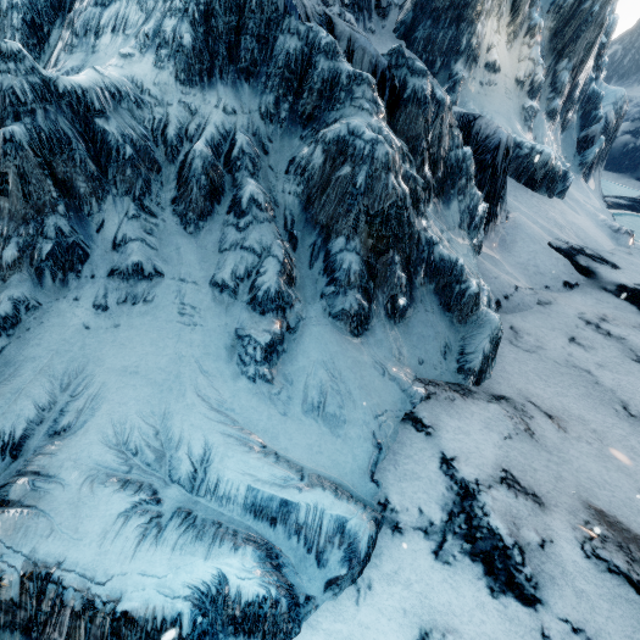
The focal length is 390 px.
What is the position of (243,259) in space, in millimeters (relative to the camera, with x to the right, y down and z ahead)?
(-1025, -813, 5084)

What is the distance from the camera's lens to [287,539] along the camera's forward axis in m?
3.63

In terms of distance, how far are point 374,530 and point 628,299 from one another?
1050cm

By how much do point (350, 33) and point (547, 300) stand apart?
7420 millimetres

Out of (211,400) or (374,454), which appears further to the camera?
(374,454)

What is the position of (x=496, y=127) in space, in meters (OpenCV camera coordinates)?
(4.48, -4.93, 9.93)

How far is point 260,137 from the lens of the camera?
599cm

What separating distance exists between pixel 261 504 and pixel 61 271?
3.35m

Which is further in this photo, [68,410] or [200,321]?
[200,321]

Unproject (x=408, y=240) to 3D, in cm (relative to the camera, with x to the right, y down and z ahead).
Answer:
(144, -131, 640)

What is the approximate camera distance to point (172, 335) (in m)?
4.42

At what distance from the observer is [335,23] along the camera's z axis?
700 centimetres

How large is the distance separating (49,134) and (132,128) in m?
1.07

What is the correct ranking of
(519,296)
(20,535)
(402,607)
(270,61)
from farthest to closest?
(519,296), (270,61), (402,607), (20,535)

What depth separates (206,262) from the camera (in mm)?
5012

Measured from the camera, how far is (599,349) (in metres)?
8.24

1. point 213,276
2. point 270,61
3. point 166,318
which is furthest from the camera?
point 270,61

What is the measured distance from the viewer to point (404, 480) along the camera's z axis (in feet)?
14.9

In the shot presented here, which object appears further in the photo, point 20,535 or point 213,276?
point 213,276

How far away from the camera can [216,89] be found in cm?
585

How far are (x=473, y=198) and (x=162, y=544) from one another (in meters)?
8.84

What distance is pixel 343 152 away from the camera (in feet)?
18.6

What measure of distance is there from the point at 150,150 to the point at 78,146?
2.84 ft
